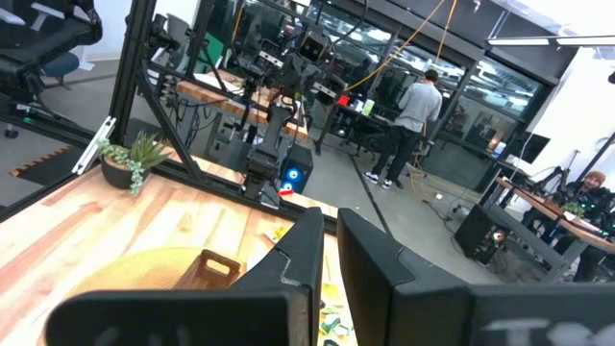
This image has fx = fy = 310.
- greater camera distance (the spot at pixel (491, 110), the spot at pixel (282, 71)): the spot at pixel (491, 110)
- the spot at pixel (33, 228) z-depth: 0.5 m
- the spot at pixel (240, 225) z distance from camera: 0.7 m
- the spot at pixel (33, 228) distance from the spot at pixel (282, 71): 0.5 m
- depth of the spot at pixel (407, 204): 3.9 m
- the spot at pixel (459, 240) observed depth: 3.3 m
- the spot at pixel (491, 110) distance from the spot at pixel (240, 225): 5.0 m
